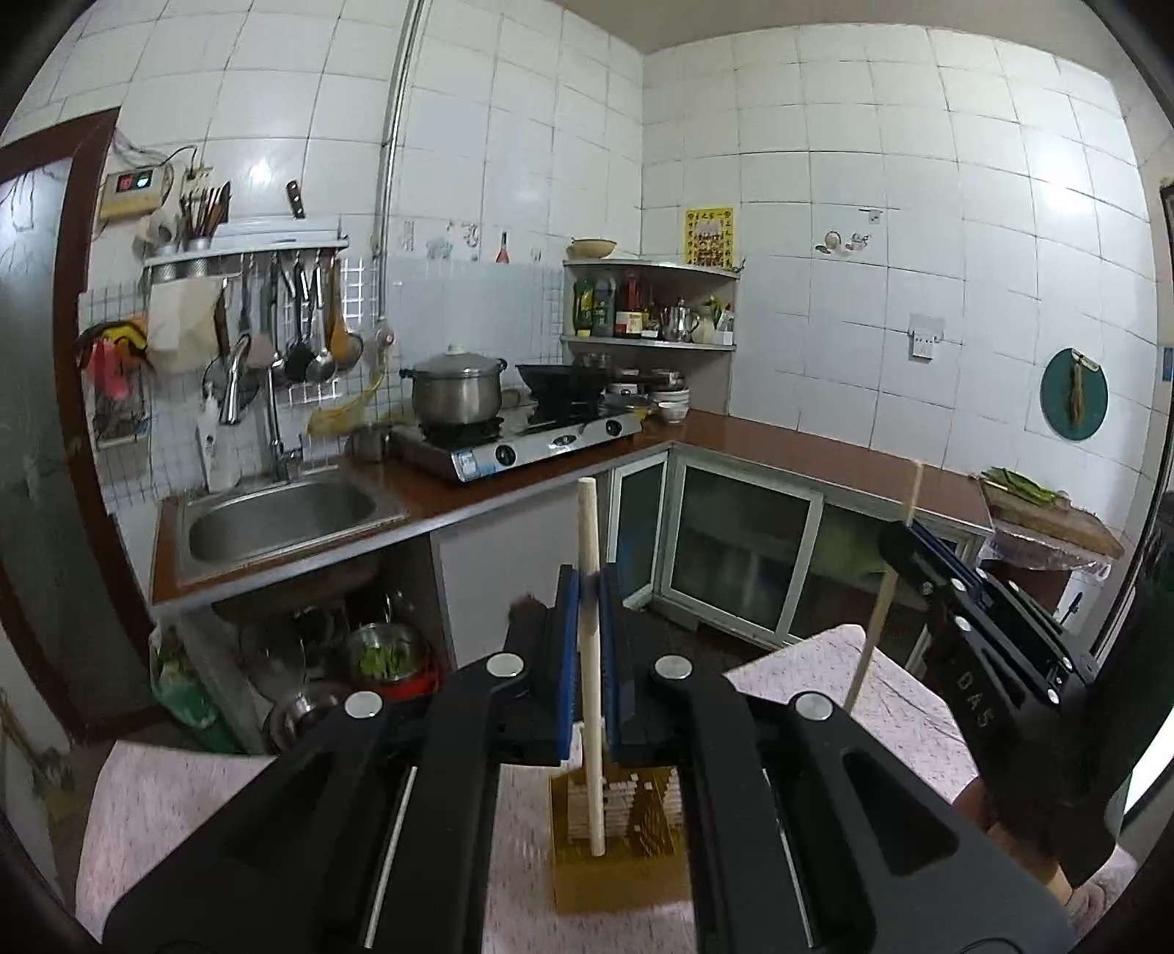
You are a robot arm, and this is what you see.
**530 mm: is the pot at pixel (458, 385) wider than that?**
Nope

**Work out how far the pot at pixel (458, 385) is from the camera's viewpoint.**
~1091 mm

